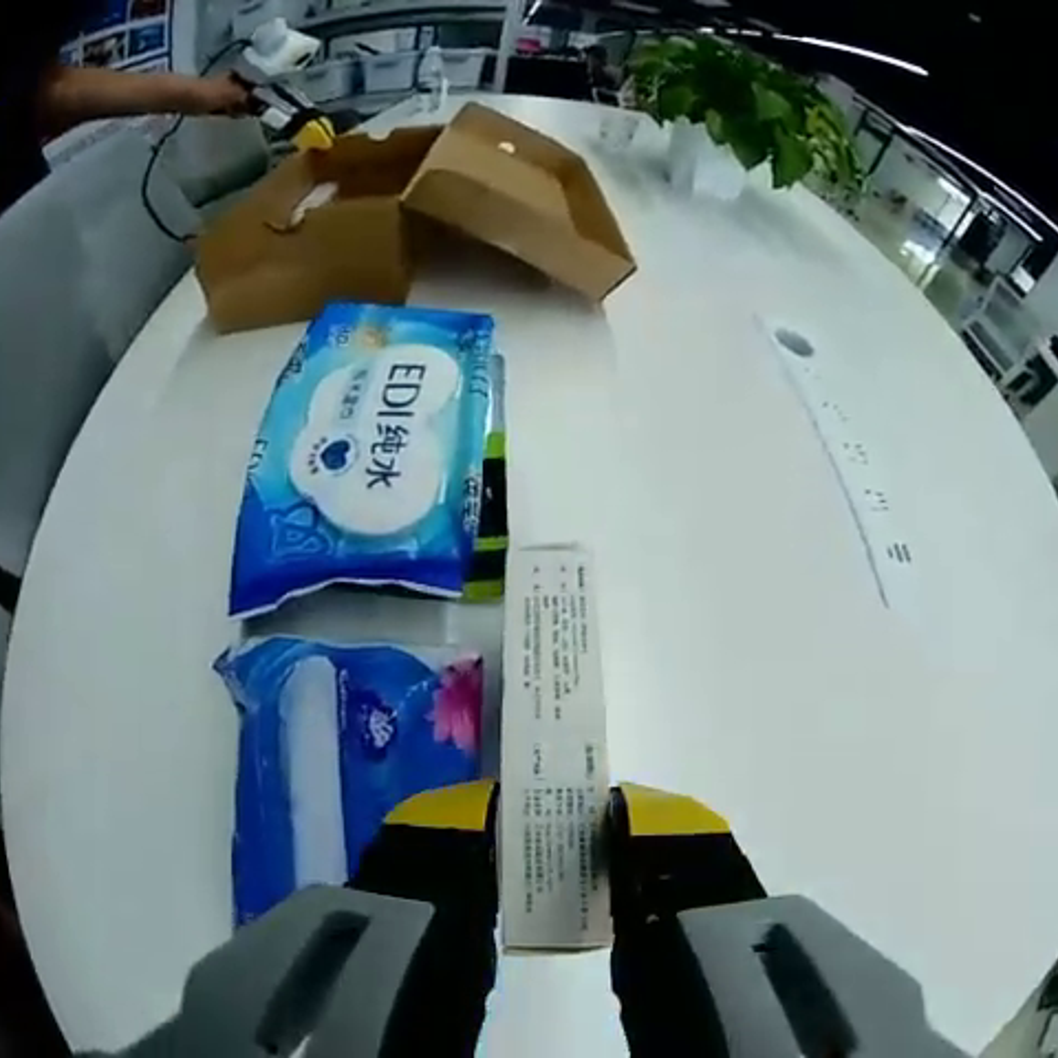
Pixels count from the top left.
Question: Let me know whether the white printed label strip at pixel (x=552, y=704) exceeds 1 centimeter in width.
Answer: Yes

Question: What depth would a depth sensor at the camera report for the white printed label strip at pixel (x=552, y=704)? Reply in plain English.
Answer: It's roughly 12.2 centimeters from the lens.

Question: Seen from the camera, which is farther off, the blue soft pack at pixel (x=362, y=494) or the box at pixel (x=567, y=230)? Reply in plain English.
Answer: That would be the box.

